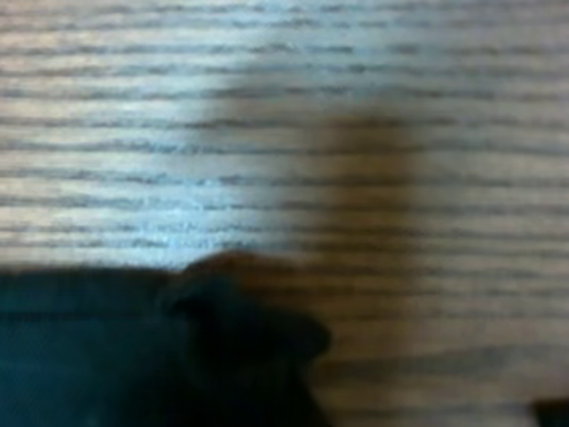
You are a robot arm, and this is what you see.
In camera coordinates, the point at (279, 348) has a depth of 97 mm.
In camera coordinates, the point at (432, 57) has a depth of 93 mm.
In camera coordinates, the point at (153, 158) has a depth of 95 mm.
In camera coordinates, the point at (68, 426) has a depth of 101 mm.
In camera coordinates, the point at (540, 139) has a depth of 94 mm.
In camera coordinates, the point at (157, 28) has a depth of 92 mm.
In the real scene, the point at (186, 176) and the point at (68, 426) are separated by 55 mm, point to point.
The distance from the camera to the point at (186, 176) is 95 mm.
